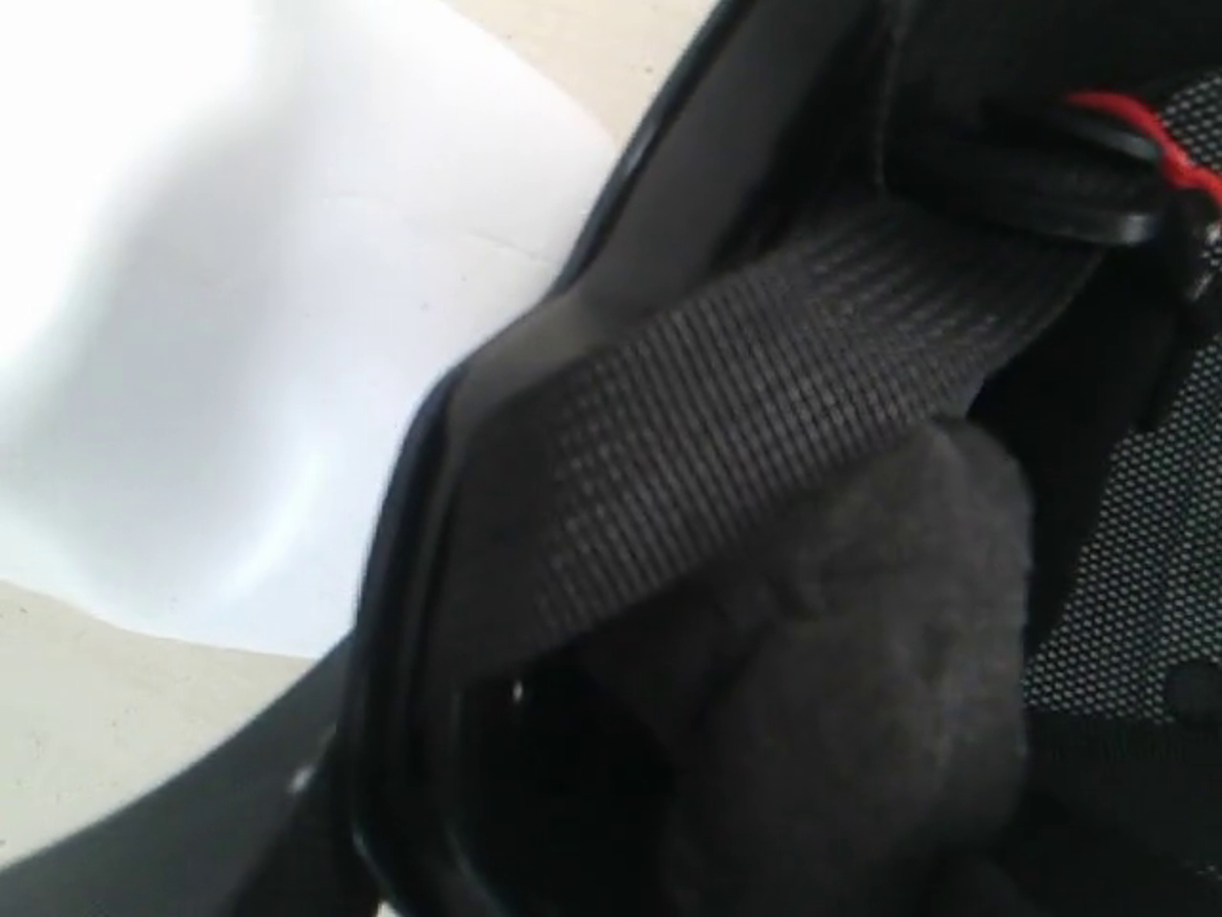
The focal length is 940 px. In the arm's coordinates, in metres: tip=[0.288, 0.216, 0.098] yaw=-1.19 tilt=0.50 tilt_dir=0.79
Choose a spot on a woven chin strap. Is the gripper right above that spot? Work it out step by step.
Woven chin strap: at (764, 381)
Where the gripper would land: (604, 667)
Gap right in the picture ≈ 0.022 m
Gap up in the picture ≈ 0.030 m
Picture right, in the arm's axes = (cos(yaw), sin(yaw)) = (cos(-1.19), sin(-1.19)) = (0.372, -0.928)
Picture up, in the arm's axes = (-sin(yaw), cos(yaw)) = (0.928, 0.372)
Move = gap right × picture right + gap up × picture up = 0.022 × (0.372, -0.928) + 0.030 × (0.928, 0.372) = (0.036, -0.009) m
Goal = tip + move = (0.288, 0.216) + (0.036, -0.009) = (0.324, 0.207) m
Distance to move = √(0.036² + (-0.009)²) = 0.037 m
Lined up (within 0.02 m)? 0.037 ≥ 0.02, so no
